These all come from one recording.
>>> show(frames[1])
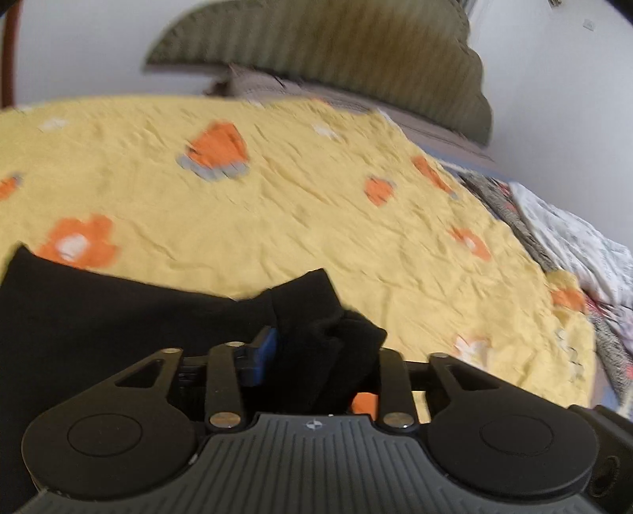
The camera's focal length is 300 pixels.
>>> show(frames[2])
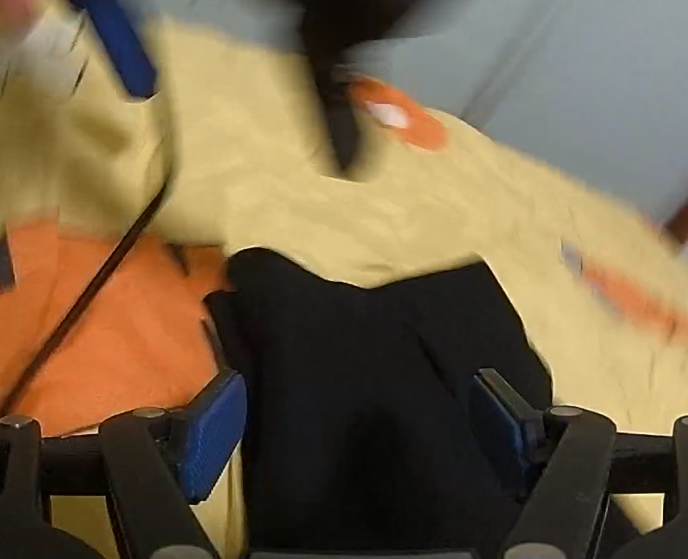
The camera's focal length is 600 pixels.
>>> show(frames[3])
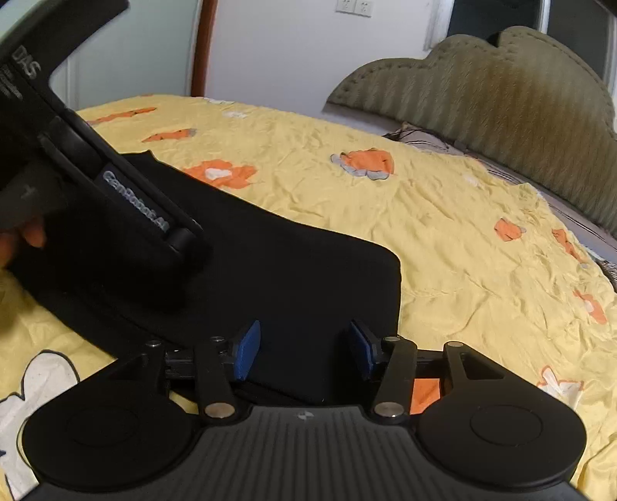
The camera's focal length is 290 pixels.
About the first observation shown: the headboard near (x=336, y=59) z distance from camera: 1098 mm
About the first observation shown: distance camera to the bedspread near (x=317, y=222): 343 mm
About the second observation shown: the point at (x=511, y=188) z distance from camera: 438 mm
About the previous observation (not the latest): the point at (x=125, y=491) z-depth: 71 mm
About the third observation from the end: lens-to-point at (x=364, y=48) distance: 1079 mm
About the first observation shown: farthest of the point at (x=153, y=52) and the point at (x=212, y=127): the point at (x=153, y=52)
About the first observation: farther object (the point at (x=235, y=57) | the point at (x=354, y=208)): the point at (x=235, y=57)
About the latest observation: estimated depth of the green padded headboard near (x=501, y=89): 873 mm
